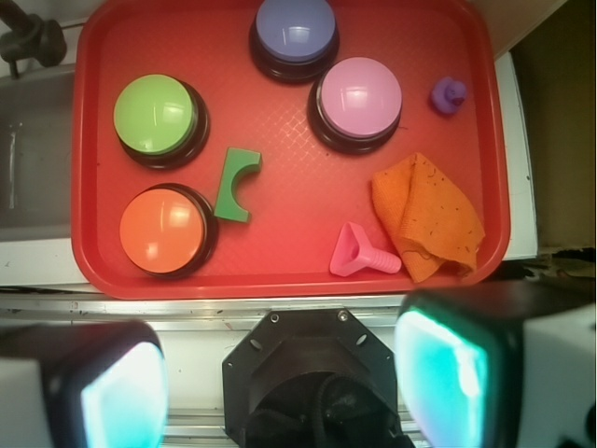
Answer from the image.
> If the picture were flipped upside down, would the green button at (158, 119) be below the purple button at (294, 33)?
No
> Which side of the pink triangular toy is the inner side, facing the orange button at (165, 231), in the image, right or left?
Left
> With the photo rotated by one half turn, is the pink triangular toy to the left or right of the orange button at (165, 231)?
Left
> Tapping the purple button at (294, 33) on its left side as the camera sees it: will that move the purple button at (294, 33) away from the green button at (158, 119)?
Yes
